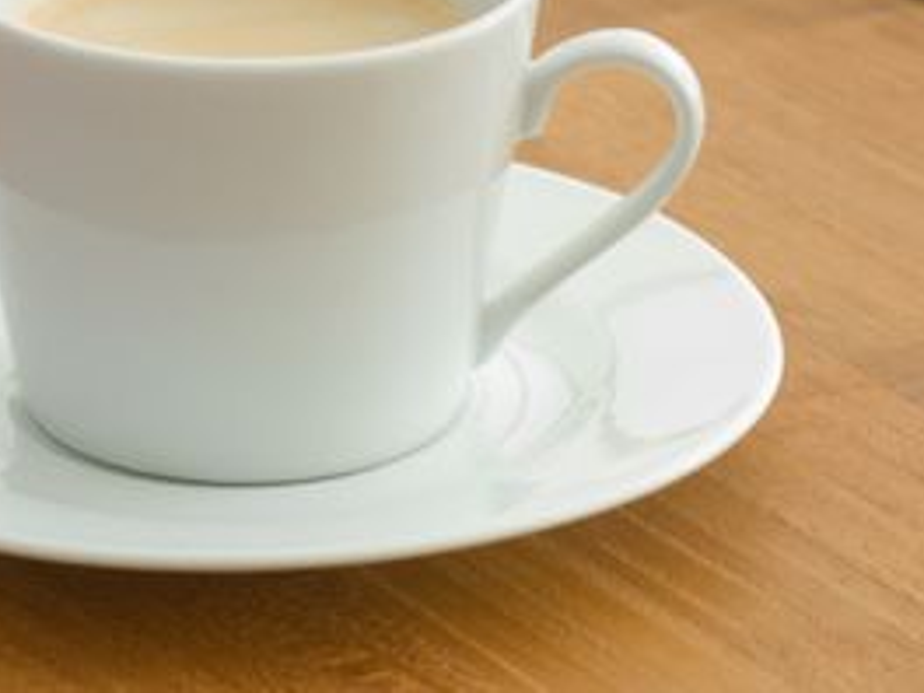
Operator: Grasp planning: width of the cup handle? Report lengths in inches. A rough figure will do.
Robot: 1
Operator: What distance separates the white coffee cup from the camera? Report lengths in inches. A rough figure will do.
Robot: 27
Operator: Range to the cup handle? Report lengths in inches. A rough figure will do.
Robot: 28
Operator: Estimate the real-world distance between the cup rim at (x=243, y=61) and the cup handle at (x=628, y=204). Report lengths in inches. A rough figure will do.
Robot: 3
